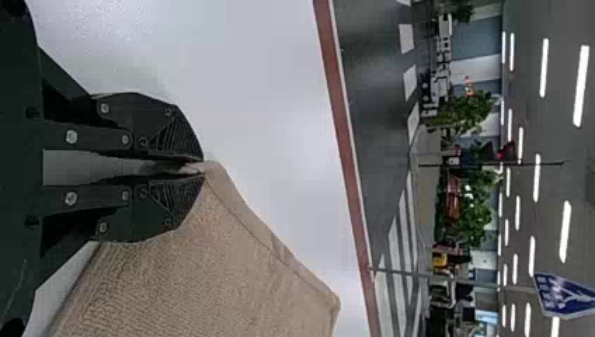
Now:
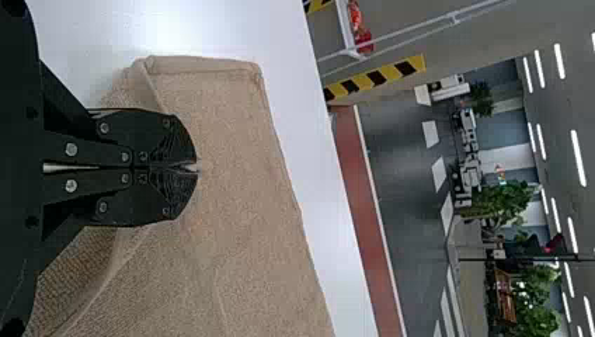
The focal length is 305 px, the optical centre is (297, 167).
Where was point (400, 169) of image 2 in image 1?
[373, 74]
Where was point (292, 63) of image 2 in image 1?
out of view
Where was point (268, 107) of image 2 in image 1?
out of view
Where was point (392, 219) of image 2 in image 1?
[361, 125]
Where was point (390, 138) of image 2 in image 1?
[365, 38]
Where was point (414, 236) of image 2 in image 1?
[381, 143]
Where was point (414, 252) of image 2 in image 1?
[380, 157]
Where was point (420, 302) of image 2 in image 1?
[381, 203]
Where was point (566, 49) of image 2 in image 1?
out of view
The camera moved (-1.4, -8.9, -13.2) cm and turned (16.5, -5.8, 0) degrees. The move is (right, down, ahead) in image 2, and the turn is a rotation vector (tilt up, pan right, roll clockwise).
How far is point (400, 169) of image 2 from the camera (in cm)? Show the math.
Match in image 1: (373, 74)
Lens distortion: small
Without the rotation = (373, 74) rotated by (-16.5, 5.8, 0) degrees = (403, 163)
Shift in y = 163 - 169 = -6 px, too small to triangulate
Depth by eye ≈ 424.2 cm
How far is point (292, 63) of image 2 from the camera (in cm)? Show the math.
Match in image 1: out of view, so can't triangulate
Depth by eye ≈ 46.5 cm
